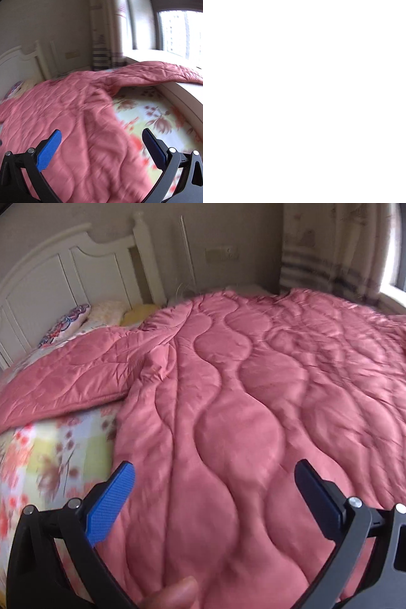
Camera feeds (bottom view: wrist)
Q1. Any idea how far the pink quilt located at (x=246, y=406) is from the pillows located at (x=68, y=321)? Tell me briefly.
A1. approx 35.2 inches

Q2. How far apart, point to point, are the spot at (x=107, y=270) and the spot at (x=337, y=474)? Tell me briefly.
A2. Looks like 46.3 inches.

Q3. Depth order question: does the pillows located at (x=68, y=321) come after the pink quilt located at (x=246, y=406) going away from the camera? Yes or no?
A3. Yes.

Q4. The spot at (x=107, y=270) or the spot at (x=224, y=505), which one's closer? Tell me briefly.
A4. The spot at (x=224, y=505) is closer to the camera.

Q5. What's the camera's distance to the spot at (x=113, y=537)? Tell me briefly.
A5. It's 4.6 inches away.

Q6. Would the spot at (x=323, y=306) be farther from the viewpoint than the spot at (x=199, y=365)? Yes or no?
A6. Yes.

